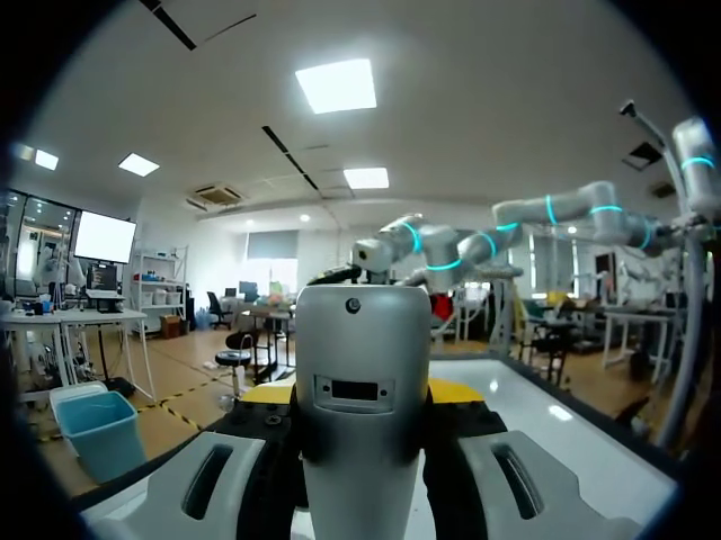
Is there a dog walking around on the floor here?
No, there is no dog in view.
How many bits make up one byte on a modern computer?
Eight bits
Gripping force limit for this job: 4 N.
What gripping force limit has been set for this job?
The gripping force limit is 4 N.
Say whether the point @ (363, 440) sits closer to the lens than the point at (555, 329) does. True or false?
True
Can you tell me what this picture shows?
It is a wide-angle view of a bright lab or workshop, with a grey and black gripper in front, a robot arm with glowing blue rings behind it, and desks, chairs and shelves around the room.
